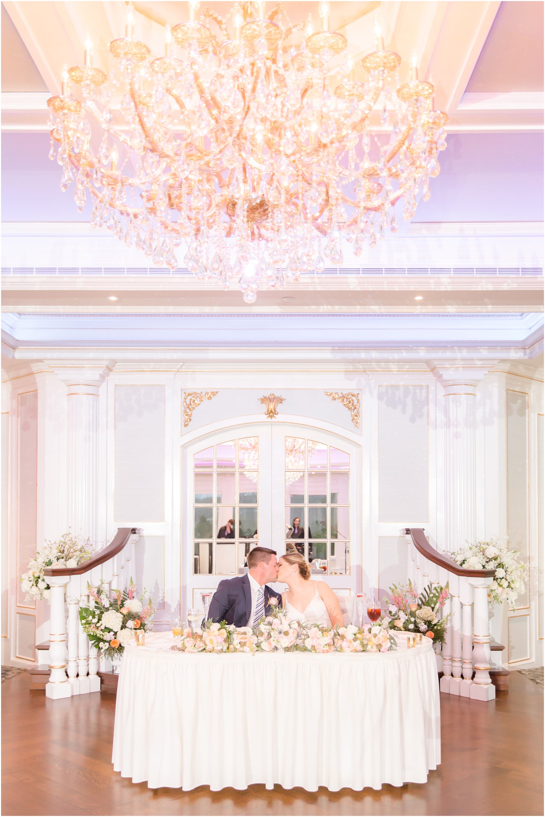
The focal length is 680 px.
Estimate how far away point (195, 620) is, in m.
3.908
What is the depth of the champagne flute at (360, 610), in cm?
415.6
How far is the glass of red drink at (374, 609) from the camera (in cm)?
424.6
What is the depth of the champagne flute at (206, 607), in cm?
447.7
